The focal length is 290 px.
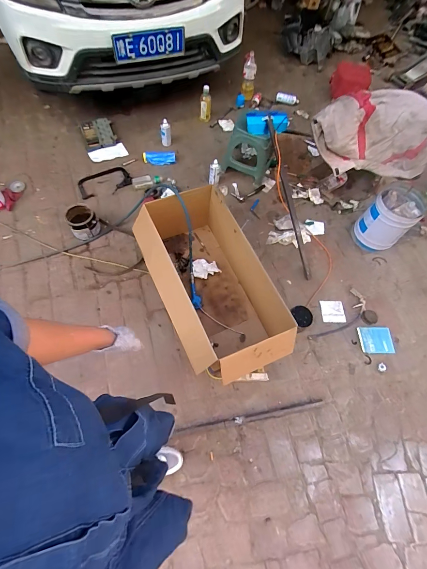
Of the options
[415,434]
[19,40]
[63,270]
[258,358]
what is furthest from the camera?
[19,40]

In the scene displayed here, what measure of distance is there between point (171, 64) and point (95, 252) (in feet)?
4.623

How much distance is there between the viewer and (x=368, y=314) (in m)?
1.587

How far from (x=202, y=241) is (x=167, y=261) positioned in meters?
0.415

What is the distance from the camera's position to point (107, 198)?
1.883 metres

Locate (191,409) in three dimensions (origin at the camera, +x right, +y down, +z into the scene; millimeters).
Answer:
(-103, 581, 1351)

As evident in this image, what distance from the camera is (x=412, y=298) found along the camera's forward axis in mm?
1671

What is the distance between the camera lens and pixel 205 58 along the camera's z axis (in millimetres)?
2075

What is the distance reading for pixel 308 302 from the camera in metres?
1.623

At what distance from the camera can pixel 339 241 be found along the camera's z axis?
183.0cm

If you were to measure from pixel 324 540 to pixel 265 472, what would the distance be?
30.7 cm

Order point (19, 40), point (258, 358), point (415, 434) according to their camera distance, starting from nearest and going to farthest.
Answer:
point (258, 358) < point (415, 434) < point (19, 40)

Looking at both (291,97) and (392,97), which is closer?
(392,97)

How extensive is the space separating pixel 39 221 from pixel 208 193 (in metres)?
1.075

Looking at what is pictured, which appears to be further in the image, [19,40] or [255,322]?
[19,40]

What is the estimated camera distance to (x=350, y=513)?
46.43 inches

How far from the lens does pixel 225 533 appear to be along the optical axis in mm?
1126

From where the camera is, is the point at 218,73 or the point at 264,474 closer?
the point at 264,474

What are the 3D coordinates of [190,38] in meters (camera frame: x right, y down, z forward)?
(-0.151, -1.579, 1.863)

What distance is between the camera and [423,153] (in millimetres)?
1620

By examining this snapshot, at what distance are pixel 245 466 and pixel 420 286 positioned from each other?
141.0 centimetres

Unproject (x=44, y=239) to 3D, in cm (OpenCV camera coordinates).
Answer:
(-99.9, -26.8, 171.7)

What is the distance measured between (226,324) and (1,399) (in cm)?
133.5
